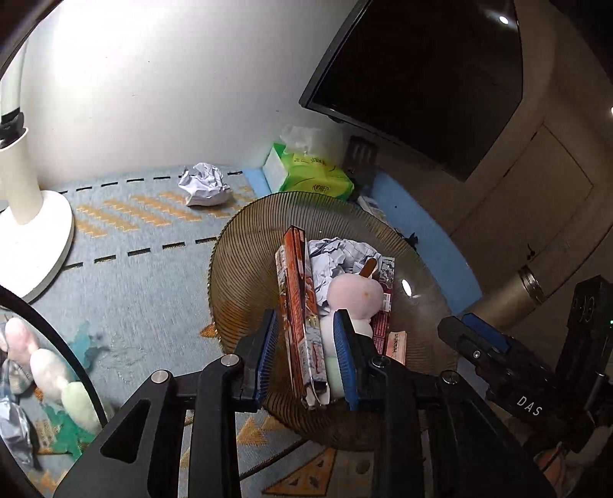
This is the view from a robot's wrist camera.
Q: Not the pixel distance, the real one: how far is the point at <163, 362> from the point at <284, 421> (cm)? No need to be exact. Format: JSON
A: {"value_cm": 11}
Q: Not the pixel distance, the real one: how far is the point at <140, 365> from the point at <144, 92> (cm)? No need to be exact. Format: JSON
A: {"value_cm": 29}
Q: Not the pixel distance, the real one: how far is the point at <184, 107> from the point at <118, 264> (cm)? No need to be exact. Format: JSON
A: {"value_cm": 21}
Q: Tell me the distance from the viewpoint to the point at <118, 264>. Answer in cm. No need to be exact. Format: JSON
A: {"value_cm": 18}
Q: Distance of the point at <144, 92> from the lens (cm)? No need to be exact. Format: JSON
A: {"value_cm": 18}
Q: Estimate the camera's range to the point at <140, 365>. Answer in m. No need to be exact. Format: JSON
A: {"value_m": 0.14}
